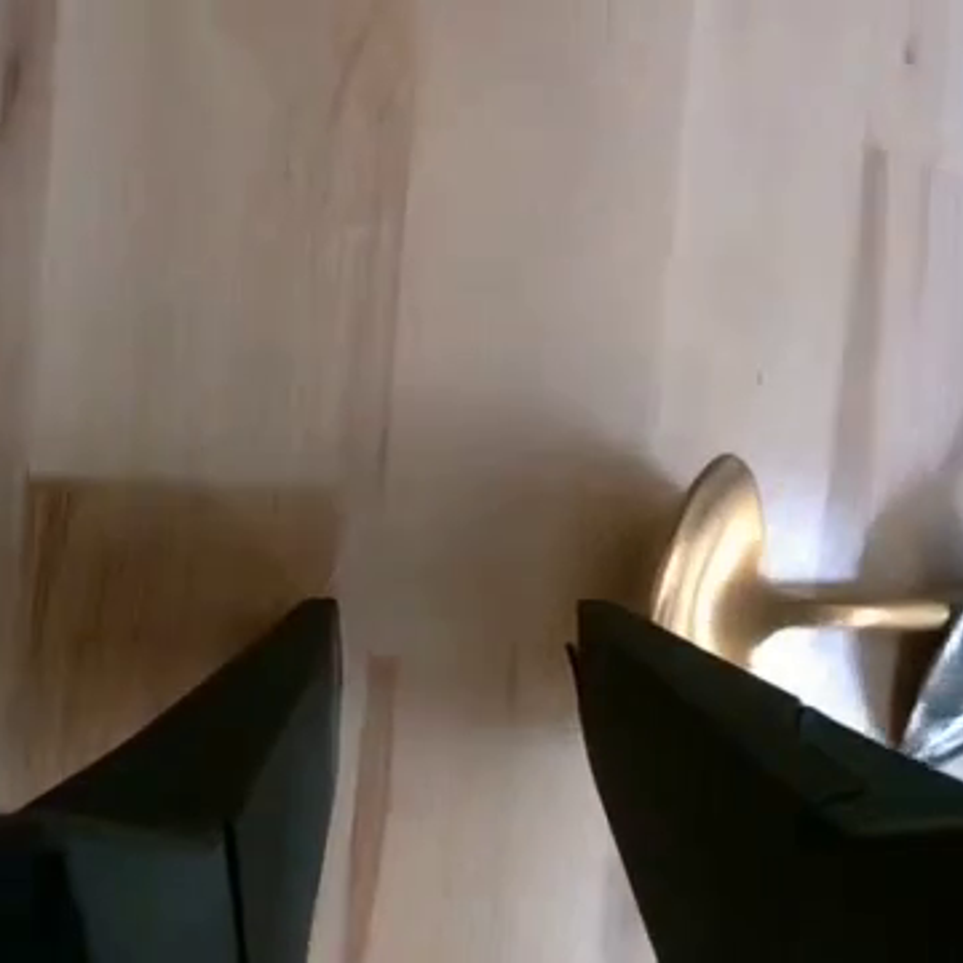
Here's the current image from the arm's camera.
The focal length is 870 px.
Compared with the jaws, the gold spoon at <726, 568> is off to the right.
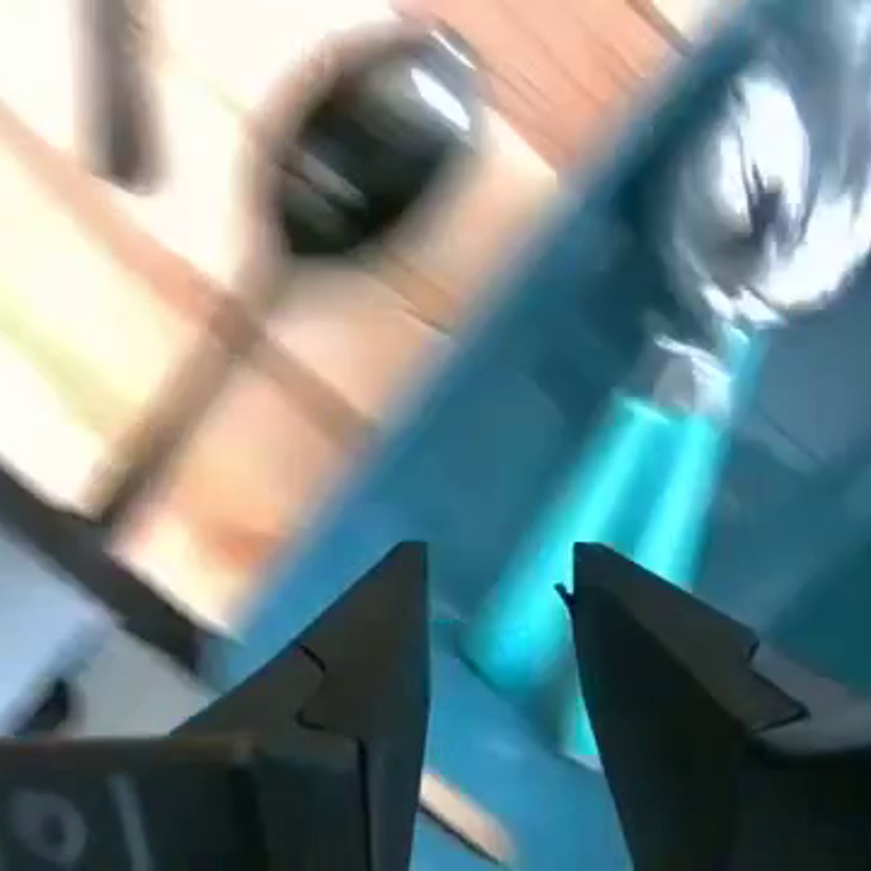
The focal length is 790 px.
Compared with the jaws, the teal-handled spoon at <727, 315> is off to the right.
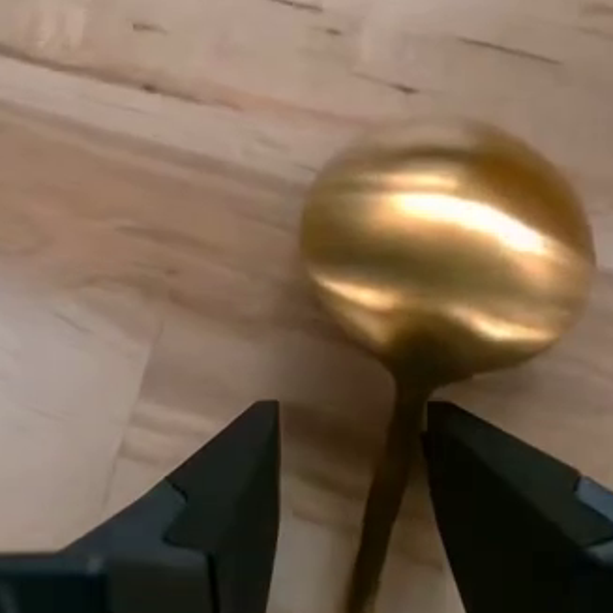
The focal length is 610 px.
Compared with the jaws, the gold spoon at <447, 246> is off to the right.
